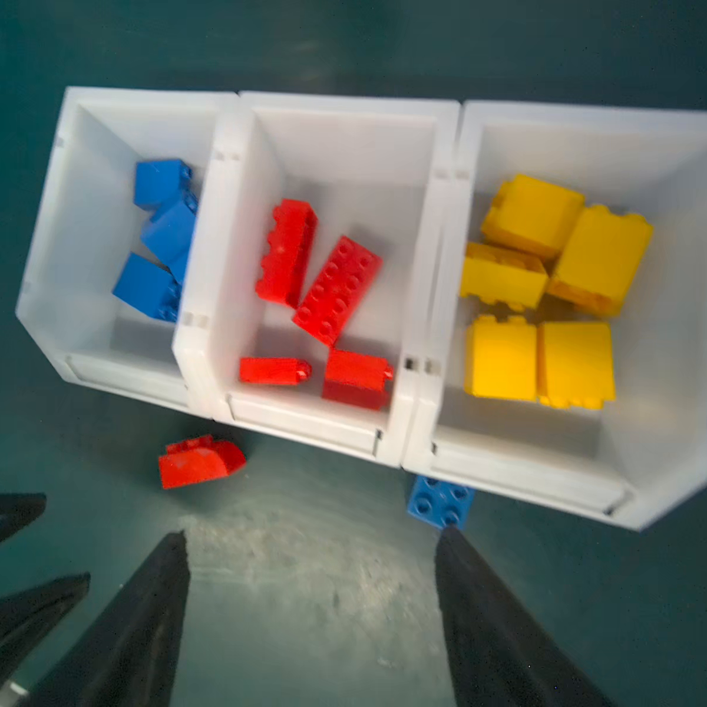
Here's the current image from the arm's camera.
If you use the yellow lego at [533, 212] as a reference, is the red lego at [353, 266] on the left or the right in the photo? Return JSON.
Answer:
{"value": "left"}
Toward which side of the photo does the blue lego at [439, 499] have to be moved to sit in line with the gripper? Return JSON.
Answer:
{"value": "left"}
As seen in the frame, should the blue lego at [439, 499] be carried up or down to reach the yellow lego at [533, 212]? Return JSON.
Answer:
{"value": "up"}
Take the red lego at [353, 266] as the reference point: in the frame, is the blue lego at [439, 499] up or down from it? Return JSON.
Answer:
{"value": "down"}
